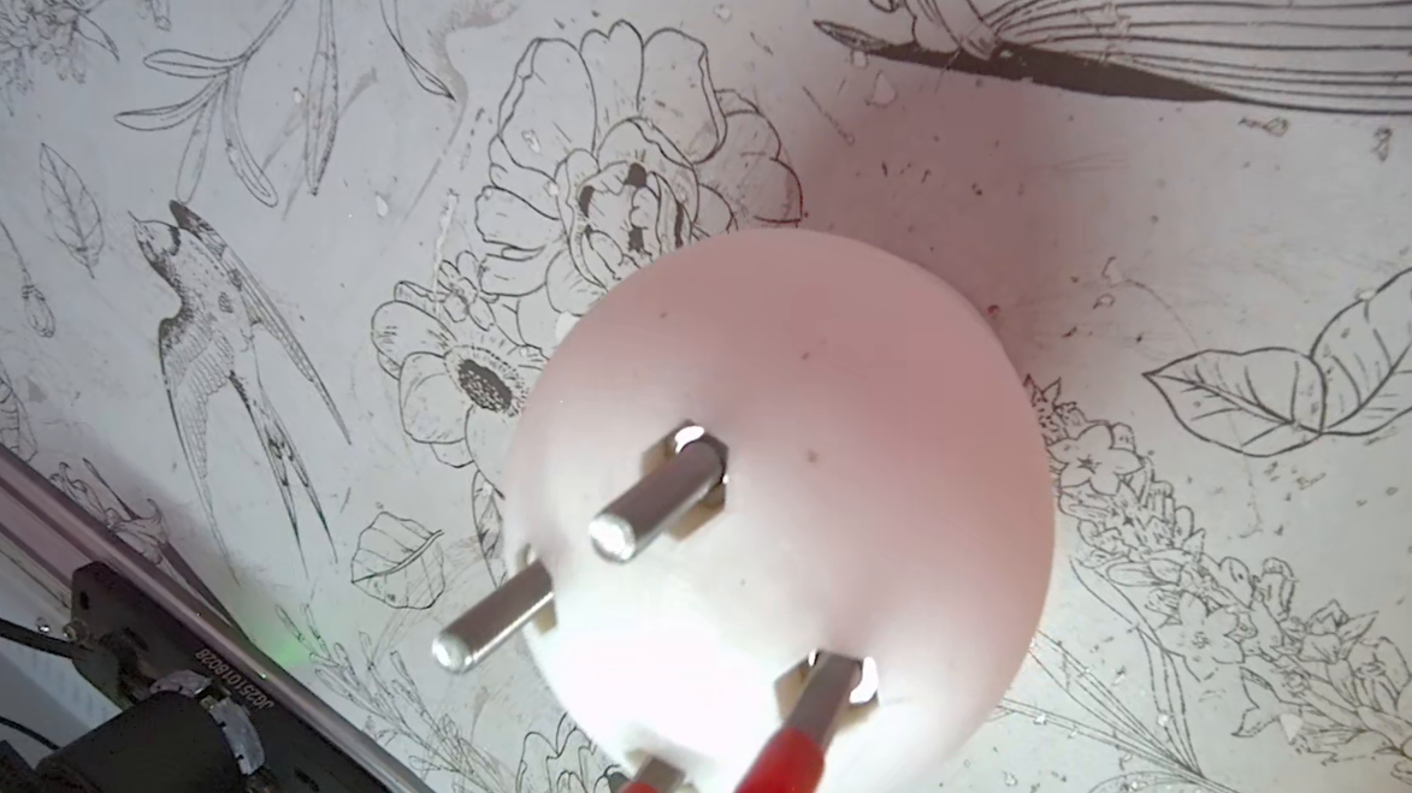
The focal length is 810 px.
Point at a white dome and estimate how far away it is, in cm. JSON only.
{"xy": [796, 445], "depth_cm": 12.8}
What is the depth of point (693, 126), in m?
0.228
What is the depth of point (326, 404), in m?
0.313
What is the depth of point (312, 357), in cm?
30.9
